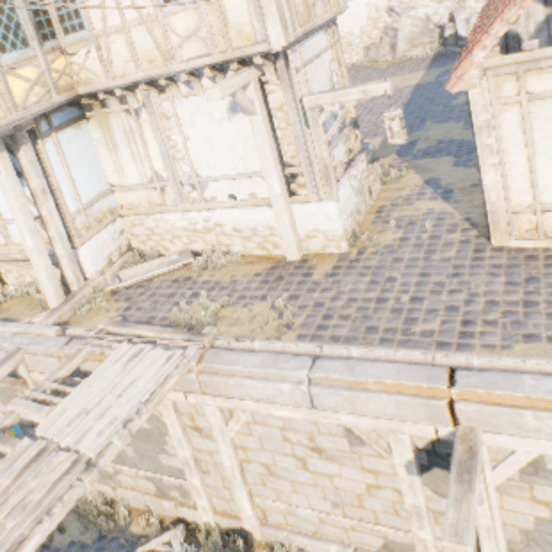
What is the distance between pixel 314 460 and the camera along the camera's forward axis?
888 centimetres

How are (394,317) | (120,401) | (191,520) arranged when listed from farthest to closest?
(191,520)
(394,317)
(120,401)

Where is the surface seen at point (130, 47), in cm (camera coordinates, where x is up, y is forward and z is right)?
(421, 971, -267)

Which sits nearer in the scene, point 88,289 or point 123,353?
point 123,353

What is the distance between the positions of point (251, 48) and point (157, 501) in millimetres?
8143

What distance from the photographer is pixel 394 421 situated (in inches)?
304

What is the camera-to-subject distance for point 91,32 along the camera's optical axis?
9830 millimetres

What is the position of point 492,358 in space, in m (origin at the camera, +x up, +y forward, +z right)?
(-0.91, 7.65, 2.55)

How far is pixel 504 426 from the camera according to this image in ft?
23.5

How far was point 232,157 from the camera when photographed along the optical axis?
10975 millimetres

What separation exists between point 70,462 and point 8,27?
285 inches

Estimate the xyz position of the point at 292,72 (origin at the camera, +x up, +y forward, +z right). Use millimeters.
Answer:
(3569, 9608, 286)

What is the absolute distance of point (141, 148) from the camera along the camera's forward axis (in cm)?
1164

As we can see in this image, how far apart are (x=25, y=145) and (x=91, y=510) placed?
23.2 feet

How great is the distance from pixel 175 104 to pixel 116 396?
5.65 meters

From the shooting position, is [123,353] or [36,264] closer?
[123,353]

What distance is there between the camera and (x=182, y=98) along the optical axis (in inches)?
419

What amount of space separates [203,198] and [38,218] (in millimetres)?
3437

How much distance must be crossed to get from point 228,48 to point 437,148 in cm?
729

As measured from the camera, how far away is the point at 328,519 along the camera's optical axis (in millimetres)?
9433

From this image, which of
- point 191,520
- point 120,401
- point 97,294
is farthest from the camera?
point 97,294

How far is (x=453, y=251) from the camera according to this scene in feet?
33.3

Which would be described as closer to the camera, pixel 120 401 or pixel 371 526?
pixel 120 401
